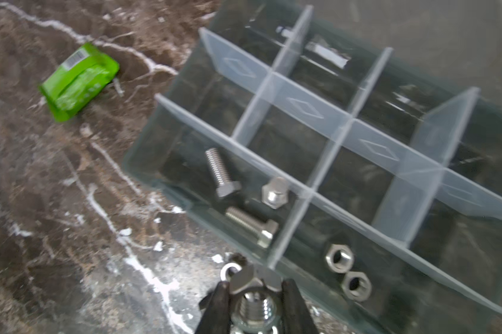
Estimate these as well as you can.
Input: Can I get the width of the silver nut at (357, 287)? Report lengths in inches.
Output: roughly 1.0 in
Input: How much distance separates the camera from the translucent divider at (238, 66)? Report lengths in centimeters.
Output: roughly 18.8 cm
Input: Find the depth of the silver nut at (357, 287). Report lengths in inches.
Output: roughly 7.4 in
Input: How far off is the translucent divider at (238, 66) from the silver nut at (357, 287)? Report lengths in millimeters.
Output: roughly 223 mm
